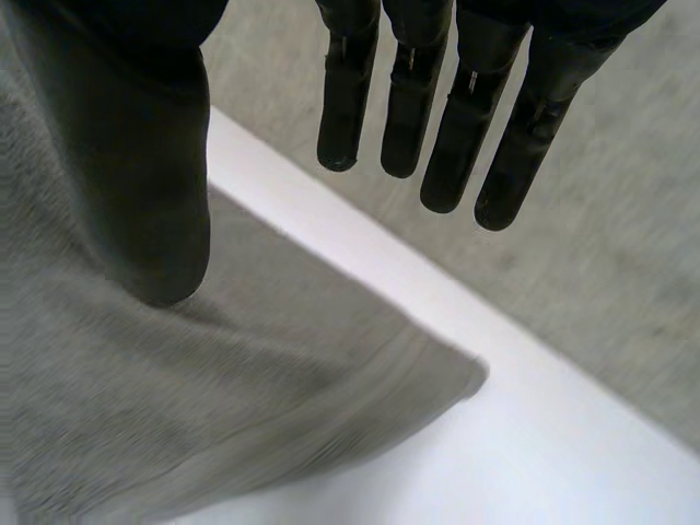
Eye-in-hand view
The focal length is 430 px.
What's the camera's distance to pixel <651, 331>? approx. 544 millimeters
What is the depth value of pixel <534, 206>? approx. 592 millimeters
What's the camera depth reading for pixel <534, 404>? approx. 476 millimeters
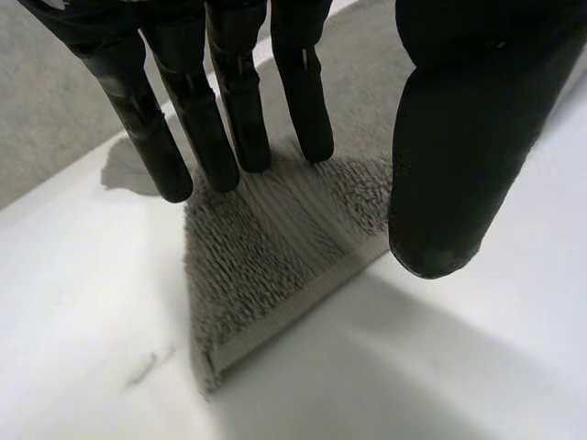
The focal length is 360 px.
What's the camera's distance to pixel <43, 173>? approx. 599 millimeters
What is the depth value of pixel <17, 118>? approx. 560 millimeters
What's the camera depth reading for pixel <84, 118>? approx. 610 millimeters
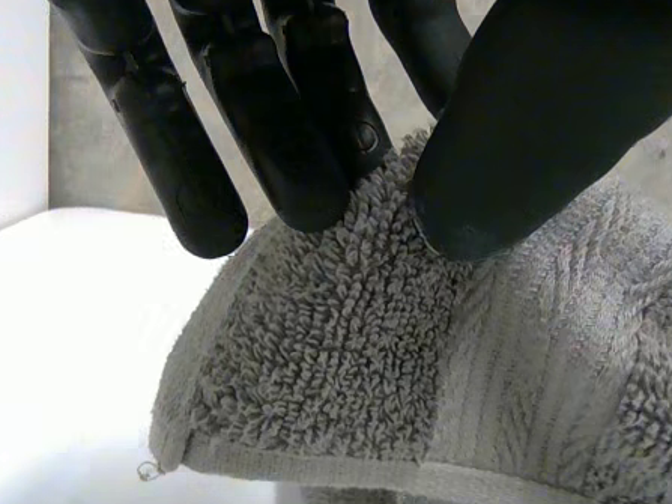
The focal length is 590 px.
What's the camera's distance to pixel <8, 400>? approx. 313 millimeters
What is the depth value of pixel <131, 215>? approx. 663 millimeters
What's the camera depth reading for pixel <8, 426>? approx. 293 millimeters
